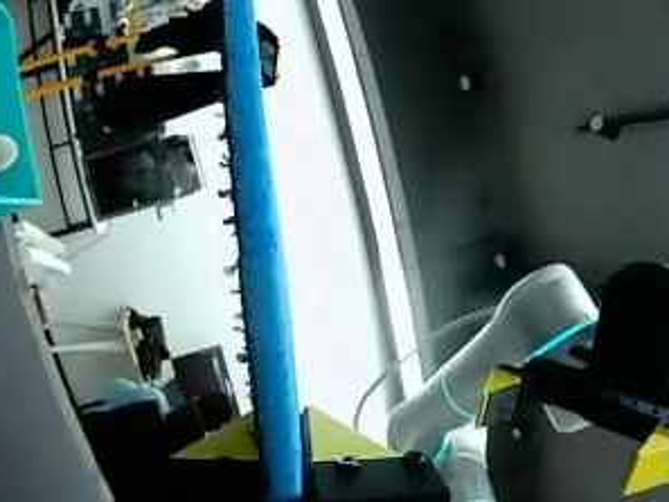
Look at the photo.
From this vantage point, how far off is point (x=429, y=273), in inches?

approx. 131.7 inches

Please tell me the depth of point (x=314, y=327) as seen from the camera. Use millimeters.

approx. 3478 millimeters

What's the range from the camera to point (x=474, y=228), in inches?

approx. 135.8 inches

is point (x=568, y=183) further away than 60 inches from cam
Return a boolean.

true

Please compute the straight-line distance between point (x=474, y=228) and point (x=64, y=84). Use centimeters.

approx. 286.4 centimeters

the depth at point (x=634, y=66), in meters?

approx. 1.896 meters

